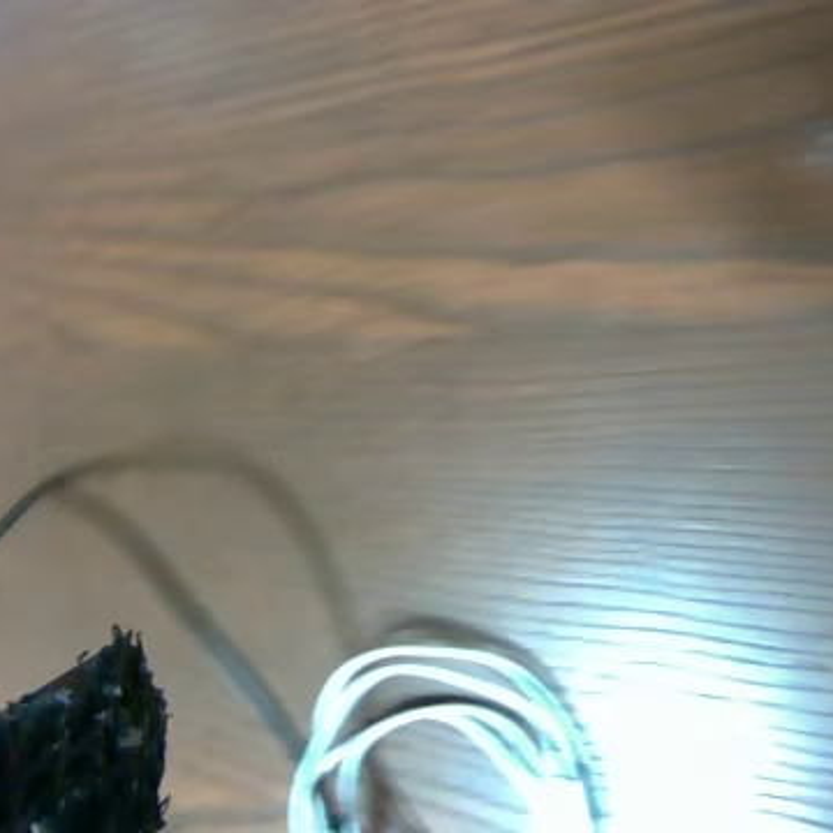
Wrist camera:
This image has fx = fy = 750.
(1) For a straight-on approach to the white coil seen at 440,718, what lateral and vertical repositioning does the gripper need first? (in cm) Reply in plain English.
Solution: 2.1 cm to the left and 12.4 cm down to line up with the white coil seen at 440,718.
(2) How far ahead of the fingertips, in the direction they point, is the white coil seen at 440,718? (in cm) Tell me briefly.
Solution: Roughly 11.2 cm ahead of the tips.
